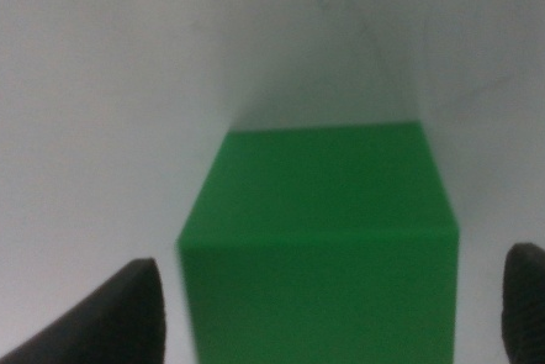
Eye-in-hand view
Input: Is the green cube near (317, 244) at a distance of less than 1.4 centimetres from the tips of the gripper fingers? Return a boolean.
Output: False
